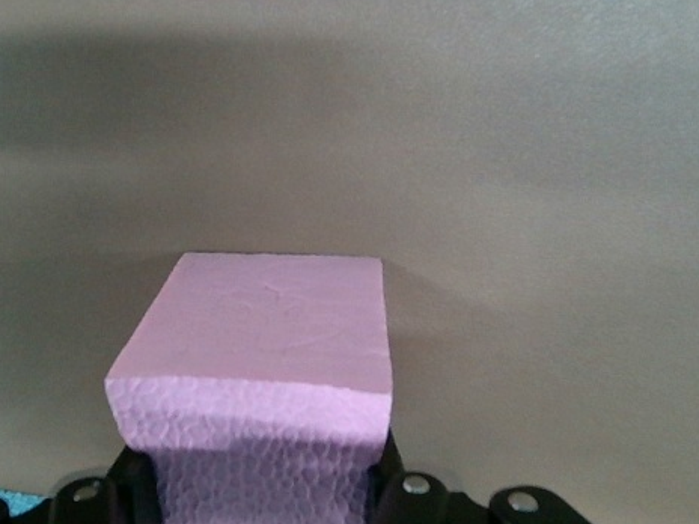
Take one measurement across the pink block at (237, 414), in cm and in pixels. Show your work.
Physical size ≈ 5.7 cm
Edge pixels: (115, 414), (389, 414)
Size in the image = 389 - 115 = 274 px
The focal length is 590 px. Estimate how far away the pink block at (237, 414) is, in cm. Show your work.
Distance from the camera = focal length · physical size / size in the image = 590 · 5.7 / 274 = 12.3 cm
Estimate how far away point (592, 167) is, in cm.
15.6
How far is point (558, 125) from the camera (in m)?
0.15
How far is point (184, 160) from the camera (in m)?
0.17
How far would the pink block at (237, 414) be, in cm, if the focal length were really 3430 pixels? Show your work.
Distance from the camera = focal length · physical size / size in the image = 3430 · 5.7 / 274 = 71.4 cm
